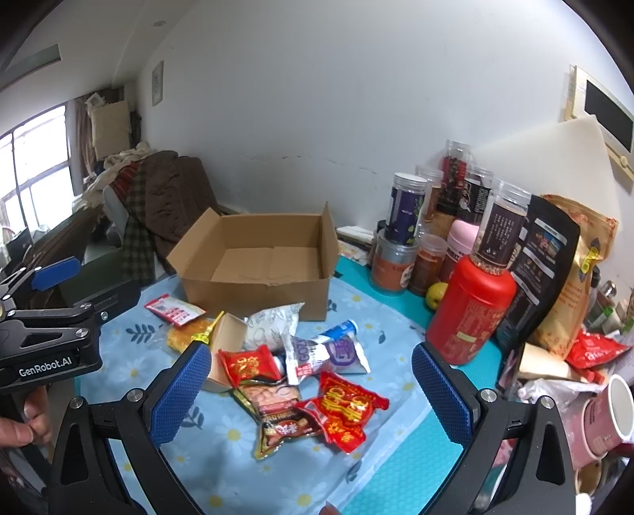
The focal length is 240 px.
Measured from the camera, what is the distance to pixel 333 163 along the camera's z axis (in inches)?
26.10

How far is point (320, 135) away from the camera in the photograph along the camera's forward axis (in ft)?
2.125

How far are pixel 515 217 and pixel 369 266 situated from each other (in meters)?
0.365

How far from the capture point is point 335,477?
18.7 cm

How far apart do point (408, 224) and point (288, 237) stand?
0.285m

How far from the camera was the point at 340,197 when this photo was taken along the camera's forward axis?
0.702 m

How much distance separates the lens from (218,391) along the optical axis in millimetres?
268

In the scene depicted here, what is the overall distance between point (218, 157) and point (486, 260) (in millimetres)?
1185

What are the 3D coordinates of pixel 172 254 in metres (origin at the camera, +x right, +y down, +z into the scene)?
(-0.225, -0.024, 0.347)

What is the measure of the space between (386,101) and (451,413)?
633 millimetres

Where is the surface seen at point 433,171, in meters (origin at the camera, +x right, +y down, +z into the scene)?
(0.230, -0.187, 0.396)

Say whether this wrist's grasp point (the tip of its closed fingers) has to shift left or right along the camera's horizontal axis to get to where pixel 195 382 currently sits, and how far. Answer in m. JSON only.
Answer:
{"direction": "left", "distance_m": 0.051}

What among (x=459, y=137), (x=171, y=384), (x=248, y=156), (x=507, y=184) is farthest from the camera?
(x=248, y=156)

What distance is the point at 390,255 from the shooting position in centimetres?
42.1

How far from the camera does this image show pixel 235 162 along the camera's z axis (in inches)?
38.46

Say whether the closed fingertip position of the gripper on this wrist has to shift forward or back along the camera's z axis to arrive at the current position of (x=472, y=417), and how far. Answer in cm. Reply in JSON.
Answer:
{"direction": "back", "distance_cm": 7.5}

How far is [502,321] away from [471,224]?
18.6 centimetres

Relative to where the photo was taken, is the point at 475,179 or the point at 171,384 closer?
the point at 171,384

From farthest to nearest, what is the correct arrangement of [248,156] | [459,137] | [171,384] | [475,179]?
[248,156] > [459,137] > [475,179] > [171,384]

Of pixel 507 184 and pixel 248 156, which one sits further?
pixel 248 156

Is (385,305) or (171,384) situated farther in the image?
(385,305)

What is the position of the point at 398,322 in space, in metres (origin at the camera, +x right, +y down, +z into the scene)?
(0.148, 0.090, 0.393)

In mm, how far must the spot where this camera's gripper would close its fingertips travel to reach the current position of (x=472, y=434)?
94

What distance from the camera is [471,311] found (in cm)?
26.6

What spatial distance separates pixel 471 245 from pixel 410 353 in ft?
0.716

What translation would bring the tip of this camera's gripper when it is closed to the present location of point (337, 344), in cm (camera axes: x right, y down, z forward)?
(3.0, 5.7, 16.5)

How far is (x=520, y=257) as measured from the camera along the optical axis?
0.297 m
